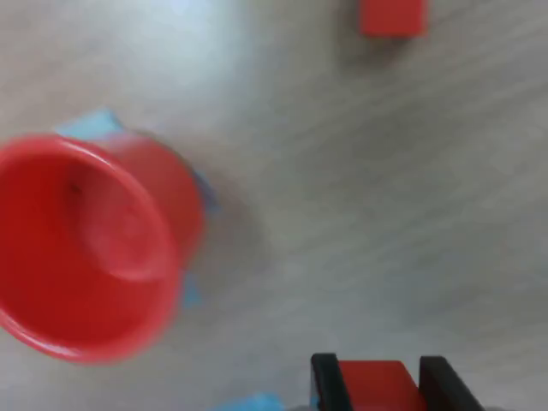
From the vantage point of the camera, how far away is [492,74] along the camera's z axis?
9.58 inches

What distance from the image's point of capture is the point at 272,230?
0.280 metres

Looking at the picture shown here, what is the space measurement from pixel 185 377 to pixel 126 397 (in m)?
0.042

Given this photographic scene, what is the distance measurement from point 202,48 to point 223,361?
175 millimetres

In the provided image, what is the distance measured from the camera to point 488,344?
0.281 metres

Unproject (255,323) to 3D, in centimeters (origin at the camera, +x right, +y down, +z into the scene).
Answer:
(-1.0, 6.6, 29.6)

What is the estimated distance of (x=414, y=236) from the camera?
0.270 m

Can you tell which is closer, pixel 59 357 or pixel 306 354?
pixel 59 357

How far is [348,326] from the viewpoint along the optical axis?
0.289 metres

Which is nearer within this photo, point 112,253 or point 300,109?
point 300,109

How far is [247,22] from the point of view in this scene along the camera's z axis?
251 millimetres

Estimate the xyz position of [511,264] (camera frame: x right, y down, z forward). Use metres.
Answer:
(0.120, 0.029, 0.267)

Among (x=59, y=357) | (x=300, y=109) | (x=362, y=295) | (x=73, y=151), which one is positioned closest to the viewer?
(x=73, y=151)

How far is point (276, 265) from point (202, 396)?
97mm

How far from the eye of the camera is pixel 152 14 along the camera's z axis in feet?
0.841

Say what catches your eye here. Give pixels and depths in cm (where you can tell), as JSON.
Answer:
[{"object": "small red cube", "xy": [377, 383]}, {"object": "red bin", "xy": [82, 248], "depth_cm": 29.0}]

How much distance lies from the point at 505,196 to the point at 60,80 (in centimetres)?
23.2

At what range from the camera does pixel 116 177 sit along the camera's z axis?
0.206 m
